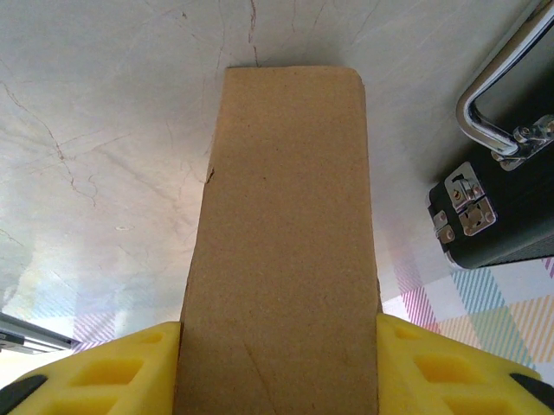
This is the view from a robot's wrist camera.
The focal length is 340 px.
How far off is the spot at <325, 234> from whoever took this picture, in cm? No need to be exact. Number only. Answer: 9
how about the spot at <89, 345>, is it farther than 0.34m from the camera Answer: yes
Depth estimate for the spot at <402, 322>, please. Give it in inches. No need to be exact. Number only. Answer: 3
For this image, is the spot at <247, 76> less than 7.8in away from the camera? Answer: yes
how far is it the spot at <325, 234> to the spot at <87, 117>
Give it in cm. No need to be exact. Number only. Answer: 11
